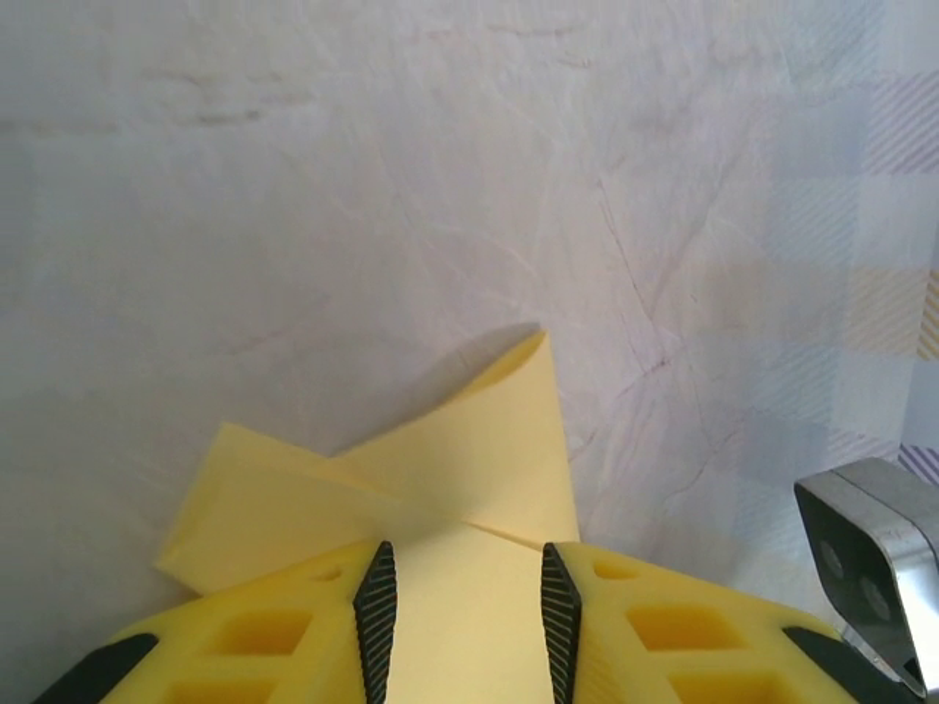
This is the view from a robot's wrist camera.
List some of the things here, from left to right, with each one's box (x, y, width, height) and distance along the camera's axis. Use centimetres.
1. folded yellow paper: [158, 334, 420, 370], 10.9 cm
2. silver metal device: [795, 459, 144, 245], 12.9 cm

